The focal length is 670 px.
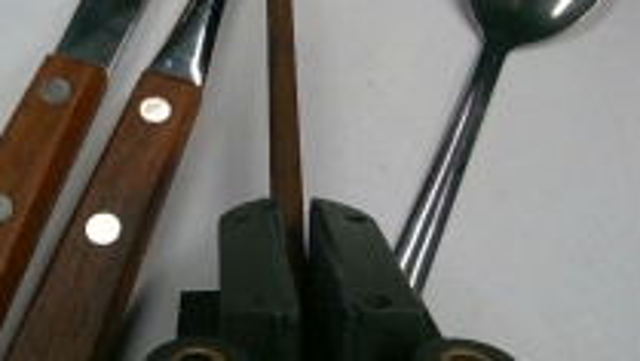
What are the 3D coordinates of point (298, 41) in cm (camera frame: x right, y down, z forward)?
(-0.5, -3.1, 14.9)

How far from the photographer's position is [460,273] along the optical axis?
126mm

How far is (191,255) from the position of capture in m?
0.118

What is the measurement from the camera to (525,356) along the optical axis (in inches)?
4.72

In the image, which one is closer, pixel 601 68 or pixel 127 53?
pixel 127 53

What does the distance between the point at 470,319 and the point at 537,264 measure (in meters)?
0.018

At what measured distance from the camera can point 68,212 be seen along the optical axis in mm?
117

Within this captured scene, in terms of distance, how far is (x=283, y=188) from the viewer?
114 mm

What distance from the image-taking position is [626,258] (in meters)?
0.134

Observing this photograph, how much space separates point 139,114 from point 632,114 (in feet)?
0.346

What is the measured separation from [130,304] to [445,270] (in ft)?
0.189

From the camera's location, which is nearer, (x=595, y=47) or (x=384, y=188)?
(x=384, y=188)

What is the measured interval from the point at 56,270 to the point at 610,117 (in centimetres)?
11.9

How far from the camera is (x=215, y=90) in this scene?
13.8 cm

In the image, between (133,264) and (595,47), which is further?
(595,47)

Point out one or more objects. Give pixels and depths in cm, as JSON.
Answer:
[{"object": "knife", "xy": [44, 136], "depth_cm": 11.6}, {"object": "fork", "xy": [176, 108], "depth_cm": 12.5}, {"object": "thin brown chopstick", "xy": [283, 78], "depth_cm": 13.5}]

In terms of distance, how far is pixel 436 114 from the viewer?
145mm

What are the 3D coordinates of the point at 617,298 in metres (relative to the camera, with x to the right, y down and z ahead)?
(0.054, 0.022, 0.129)
